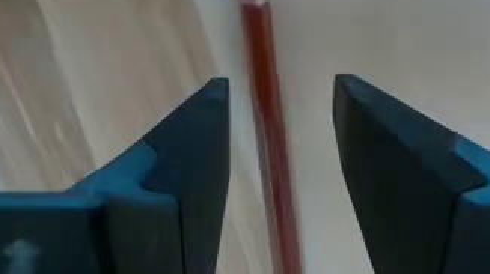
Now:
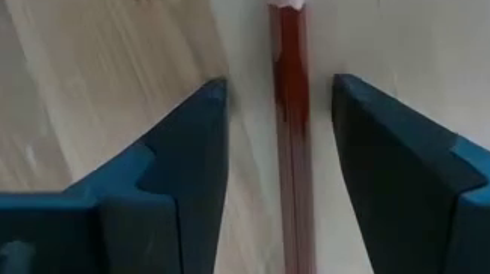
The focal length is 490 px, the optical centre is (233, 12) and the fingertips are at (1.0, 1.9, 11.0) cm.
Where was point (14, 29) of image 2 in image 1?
[46, 28]
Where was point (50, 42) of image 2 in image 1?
[72, 38]
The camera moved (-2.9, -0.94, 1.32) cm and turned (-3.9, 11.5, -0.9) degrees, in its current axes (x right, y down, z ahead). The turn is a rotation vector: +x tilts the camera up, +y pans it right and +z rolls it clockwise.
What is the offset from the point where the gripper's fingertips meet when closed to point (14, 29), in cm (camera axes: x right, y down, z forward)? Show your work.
In image 1: (46, 28)
Lens distortion: small
Without the rotation = (46, 28) rotated by (3.9, -11.5, 0.9) degrees = (-78, -10)
Shift in x = -78 - 14 = -92 px
Pixels from centre = -78 - 233 = -311 px
Depth = (focal length · move right - pixels from centre · move ahead) / shift = (490 · (-2.9) - (-311) · 1.32) / (-92) = (-1421 - (-410.52)) / (-92) = -1010.48 / (-92) = 11.0 cm
Right of the camera = (x - centre x) · depth / focal length = (14 - 233) · 11.0 / 490 = -4.9 cm
Down from the camera = (y - centre y) · depth / focal length = (29 - 12) · 11.0 / 490 = 0.4 cm
Offset = (right, down, depth) - fingertips = (-4.9, 0.4, 11.0) - (1.0, 1.9, 11.0) = (-5.9, -1.5, 0.0) cm
Between the fingers? no
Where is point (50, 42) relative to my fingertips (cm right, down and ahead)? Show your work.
In image 1: (72, 38)
Lens distortion: small
Without the rotation = (72, 38) rotated by (3.9, -11.5, 0.9) degrees = (-46, 2)
Shift in x = -46 - 50 = -96 px
Pixels from centre = -46 - 233 = -279 px
Depth = (focal length · move right - pixels from centre · move ahead) / shift = (490 · (-2.9) - (-279) · 1.32) / (-96) = (-1421 - (-368.28)) / (-96) = -1052.72 / (-96) = 11.0 cm
Right of the camera = (x - centre x) · depth / focal length = (50 - 233) · 11.0 / 490 = -4.1 cm
Down from the camera = (y - centre y) · depth / focal length = (42 - 12) · 11.0 / 490 = 0.7 cm
Offset = (right, down, depth) - fingertips = (-4.1, 0.7, 11.0) - (1.0, 1.9, 11.0) = (-5.1, -1.2, 0.0) cm
Between the fingers? no
